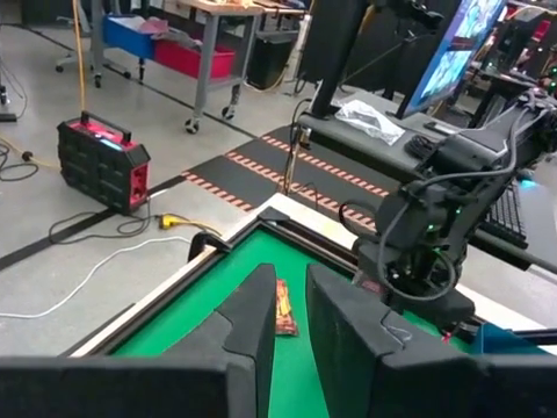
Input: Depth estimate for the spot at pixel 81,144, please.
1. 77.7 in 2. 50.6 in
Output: 1. 77.7 in
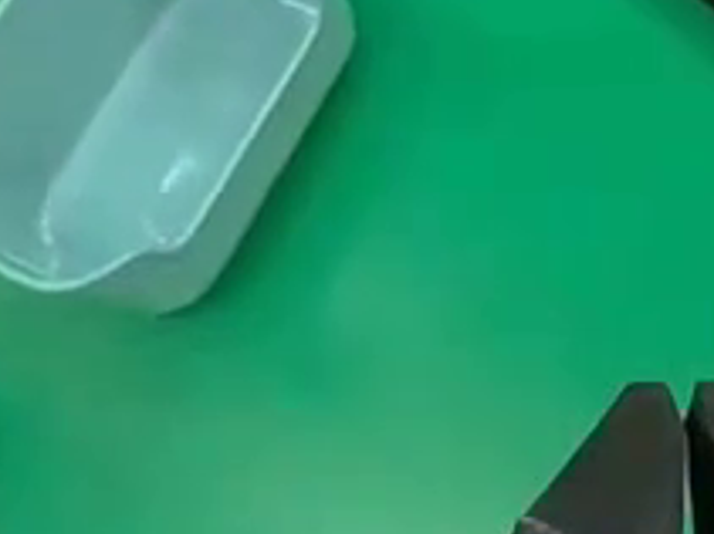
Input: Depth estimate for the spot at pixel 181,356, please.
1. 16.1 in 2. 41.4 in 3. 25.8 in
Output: 1. 16.1 in
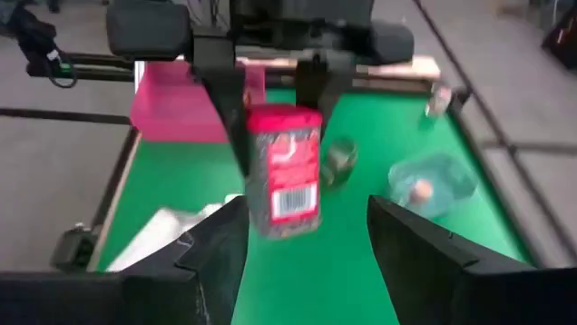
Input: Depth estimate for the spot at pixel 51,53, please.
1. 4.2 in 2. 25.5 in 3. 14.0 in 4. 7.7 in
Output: 2. 25.5 in
